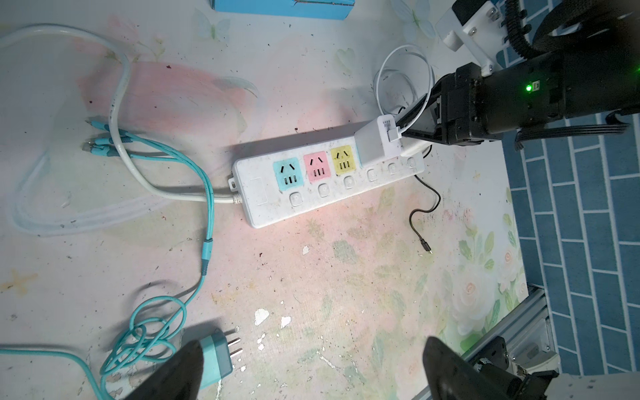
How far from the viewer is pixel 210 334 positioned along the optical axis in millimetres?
266

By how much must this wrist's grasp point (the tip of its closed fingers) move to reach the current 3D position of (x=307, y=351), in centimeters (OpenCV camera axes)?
(-0.7, 13.0, 22.0)

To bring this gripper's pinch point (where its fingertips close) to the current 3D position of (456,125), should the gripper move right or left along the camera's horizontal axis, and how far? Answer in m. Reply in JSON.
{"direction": "right", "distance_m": 0.140}

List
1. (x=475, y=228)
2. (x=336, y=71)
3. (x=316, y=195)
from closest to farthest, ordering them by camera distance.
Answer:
(x=316, y=195) < (x=336, y=71) < (x=475, y=228)

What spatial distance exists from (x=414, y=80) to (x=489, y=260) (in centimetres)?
39.5

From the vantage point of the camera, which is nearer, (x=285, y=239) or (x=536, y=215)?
(x=285, y=239)

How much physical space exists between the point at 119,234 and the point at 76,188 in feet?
0.180

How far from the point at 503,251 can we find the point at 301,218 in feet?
1.668

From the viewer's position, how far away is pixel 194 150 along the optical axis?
261 mm

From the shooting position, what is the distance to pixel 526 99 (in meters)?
0.188

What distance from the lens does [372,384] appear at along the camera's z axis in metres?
0.362

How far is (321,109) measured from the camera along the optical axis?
1.080 ft

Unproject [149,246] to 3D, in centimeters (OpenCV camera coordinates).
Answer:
(-17.7, 3.2, 24.3)

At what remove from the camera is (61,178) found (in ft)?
0.705

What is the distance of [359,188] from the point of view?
0.316 metres

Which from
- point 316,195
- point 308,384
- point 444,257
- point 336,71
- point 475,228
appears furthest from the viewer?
point 475,228

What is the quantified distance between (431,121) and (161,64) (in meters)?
0.304

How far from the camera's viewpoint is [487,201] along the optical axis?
1.631ft

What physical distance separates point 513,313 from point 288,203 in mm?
616

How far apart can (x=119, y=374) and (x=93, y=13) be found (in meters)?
0.345

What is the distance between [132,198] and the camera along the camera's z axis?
0.237 metres

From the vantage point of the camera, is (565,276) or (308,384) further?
(565,276)

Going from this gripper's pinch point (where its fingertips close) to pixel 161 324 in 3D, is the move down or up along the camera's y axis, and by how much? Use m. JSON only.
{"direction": "down", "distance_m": 0.063}

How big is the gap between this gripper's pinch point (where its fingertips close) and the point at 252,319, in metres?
0.218

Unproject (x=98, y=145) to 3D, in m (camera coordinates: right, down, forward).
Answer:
(-0.213, -0.065, 0.223)

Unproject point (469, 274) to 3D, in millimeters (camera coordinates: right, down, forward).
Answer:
(326, 116, 466)

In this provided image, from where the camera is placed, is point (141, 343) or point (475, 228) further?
point (475, 228)
